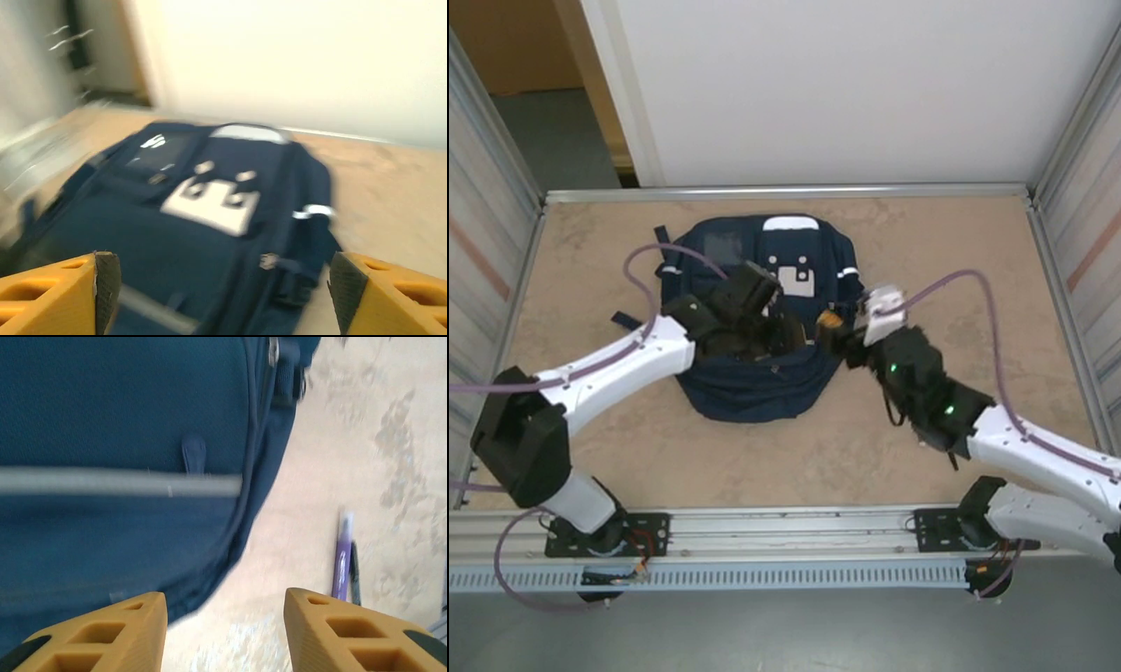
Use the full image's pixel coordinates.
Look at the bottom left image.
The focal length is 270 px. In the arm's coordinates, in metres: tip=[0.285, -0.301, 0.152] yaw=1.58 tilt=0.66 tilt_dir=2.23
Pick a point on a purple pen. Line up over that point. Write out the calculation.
Purple pen: at (342, 560)
Where the gripper would land: (157, 555)
Offset right in the picture ≈ 0.247 m
Offset up in the picture ≈ -0.053 m
Picture right, in the arm's axes = (cos(yaw), sin(yaw)) = (cos(1.58), sin(1.58)) = (-0.009, 1.000)
Picture up, in the arm's axes = (-sin(yaw), cos(yaw)) = (-1.000, -0.009)
Move = offset right × picture right + offset up × picture up = 0.247 × (-0.009, 1.000) + (-0.053) × (-1.000, -0.009) = (0.051, 0.247) m
New position = tip + move = (0.285, -0.301) + (0.051, 0.247) = (0.336, -0.054) m
Distance to move = √(0.051² + 0.247²) = 0.252 m
Already lined up (within 0.02 m)? 0.252 ≥ 0.02, so no
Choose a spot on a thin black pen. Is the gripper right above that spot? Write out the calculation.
Thin black pen: at (355, 574)
Where the gripper would land: (157, 555)
Offset right in the picture ≈ 0.276 m
Offset up in the picture ≈ -0.077 m
Picture right, in the arm's axes = (cos(yaw), sin(yaw)) = (cos(1.58), sin(1.58)) = (-0.009, 1.000)
Picture up, in the arm's axes = (-sin(yaw), cos(yaw)) = (-1.000, -0.009)
Move = offset right × picture right + offset up × picture up = 0.276 × (-0.009, 1.000) + (-0.077) × (-1.000, -0.009) = (0.075, 0.277) m
New position = tip + move = (0.285, -0.301) + (0.075, 0.277) = (0.360, -0.024) m
Distance to move = √(0.075² + 0.277²) = 0.287 m
Lined up (within 0.02 m)? 0.287 ≥ 0.02, so no
